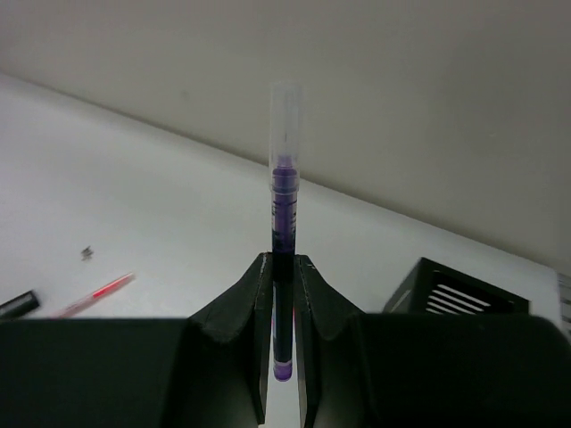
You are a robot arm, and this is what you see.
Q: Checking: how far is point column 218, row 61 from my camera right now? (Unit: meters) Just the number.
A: 0.482
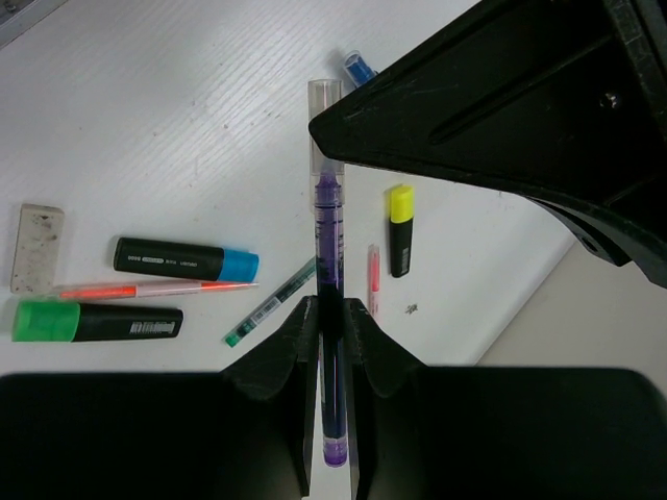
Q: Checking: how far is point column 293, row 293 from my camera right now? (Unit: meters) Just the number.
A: 0.380
